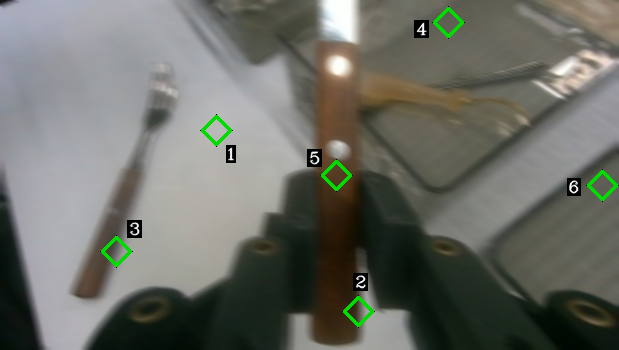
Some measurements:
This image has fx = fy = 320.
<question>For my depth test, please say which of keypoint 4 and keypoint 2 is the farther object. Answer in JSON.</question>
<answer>{"estimate": "keypoint 4"}</answer>
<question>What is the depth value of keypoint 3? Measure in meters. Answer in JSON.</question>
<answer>{"estimate_m": 0.235}</answer>
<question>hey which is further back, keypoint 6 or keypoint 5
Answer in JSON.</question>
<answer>{"estimate": "keypoint 6"}</answer>
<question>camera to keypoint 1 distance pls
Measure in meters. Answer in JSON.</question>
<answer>{"estimate_m": 0.275}</answer>
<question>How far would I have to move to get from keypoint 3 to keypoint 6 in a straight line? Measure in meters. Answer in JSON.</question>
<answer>{"estimate_m": 0.356}</answer>
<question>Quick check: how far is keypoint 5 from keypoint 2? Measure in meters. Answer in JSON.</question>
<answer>{"estimate_m": 0.038}</answer>
